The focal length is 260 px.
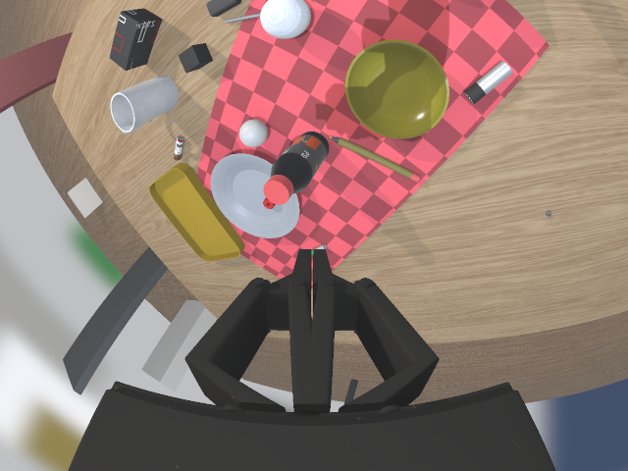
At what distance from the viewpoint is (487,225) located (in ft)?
1.132

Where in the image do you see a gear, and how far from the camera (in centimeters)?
[268, 204], 44.4 centimeters

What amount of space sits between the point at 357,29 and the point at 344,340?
2.404ft

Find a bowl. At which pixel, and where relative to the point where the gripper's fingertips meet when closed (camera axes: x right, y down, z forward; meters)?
(396, 89), offset (0.099, -0.188, 0.134)

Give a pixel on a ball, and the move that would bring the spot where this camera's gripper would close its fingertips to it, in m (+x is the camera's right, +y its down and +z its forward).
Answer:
(285, 18), offset (-0.029, -0.238, 0.071)

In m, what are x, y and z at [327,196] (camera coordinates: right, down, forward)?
(0.021, -0.061, 0.408)

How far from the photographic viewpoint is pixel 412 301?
0.515 meters

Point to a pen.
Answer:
(376, 158)

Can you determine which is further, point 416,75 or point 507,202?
point 507,202

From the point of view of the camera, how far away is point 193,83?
33.8 centimetres

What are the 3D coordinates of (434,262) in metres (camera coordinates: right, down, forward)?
(0.212, 0.048, 0.428)

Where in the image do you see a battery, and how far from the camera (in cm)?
(489, 81), 20.8 cm

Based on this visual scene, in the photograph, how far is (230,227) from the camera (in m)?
0.525

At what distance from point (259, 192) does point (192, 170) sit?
15.1 cm

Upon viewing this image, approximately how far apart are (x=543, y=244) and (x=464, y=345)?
1.998 meters

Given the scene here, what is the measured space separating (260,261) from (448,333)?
48.5cm

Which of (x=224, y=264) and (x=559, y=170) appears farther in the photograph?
(x=224, y=264)

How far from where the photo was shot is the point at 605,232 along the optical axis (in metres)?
0.250

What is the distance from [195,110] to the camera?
37.1 cm

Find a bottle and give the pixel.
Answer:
[296, 167]

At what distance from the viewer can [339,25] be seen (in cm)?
23.5

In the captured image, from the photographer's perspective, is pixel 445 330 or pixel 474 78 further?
pixel 445 330

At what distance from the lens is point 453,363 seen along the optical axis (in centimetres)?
209.7
